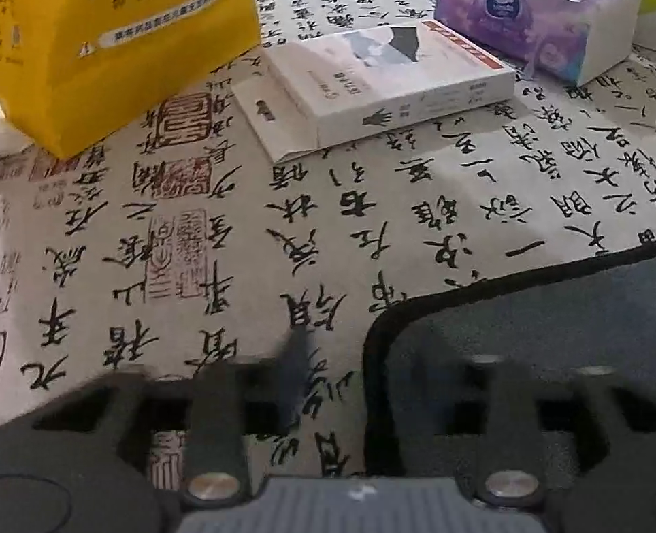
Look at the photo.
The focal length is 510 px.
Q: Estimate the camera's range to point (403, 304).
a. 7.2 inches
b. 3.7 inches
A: a
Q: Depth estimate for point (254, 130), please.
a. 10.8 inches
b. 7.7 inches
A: a
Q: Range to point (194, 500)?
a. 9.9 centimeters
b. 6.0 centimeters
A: b
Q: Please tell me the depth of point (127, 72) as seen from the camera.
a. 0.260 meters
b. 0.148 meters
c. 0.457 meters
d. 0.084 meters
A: a
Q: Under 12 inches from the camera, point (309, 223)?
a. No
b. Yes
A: b
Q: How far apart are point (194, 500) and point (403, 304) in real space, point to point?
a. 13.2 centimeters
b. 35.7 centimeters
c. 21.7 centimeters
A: a
